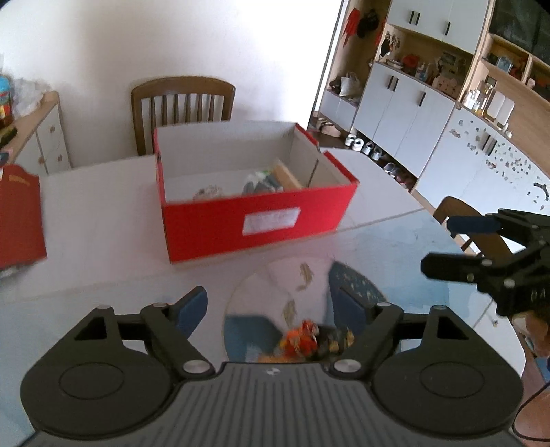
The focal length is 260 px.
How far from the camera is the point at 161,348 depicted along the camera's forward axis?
0.231ft

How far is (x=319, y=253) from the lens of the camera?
0.398 metres

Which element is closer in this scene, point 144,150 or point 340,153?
point 340,153

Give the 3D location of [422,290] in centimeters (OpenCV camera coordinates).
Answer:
(26.0, 10.5, 38.2)

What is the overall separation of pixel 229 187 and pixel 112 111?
848 millimetres

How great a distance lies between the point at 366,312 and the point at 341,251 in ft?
1.043

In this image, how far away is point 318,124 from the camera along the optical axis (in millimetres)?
2705

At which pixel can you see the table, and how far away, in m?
[96, 220], 0.352 m

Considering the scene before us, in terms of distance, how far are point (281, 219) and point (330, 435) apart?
319mm

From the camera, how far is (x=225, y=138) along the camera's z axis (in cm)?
44.8

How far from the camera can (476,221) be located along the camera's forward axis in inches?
7.03

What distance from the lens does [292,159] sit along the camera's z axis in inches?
20.77

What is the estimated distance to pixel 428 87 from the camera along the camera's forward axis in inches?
64.07

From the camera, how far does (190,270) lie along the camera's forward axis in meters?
0.331

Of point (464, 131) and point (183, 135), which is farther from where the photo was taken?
point (464, 131)

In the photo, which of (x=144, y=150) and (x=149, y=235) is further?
(x=144, y=150)

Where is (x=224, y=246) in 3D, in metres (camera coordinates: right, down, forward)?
(-0.065, 0.023, 0.346)

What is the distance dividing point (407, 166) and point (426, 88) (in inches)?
29.67
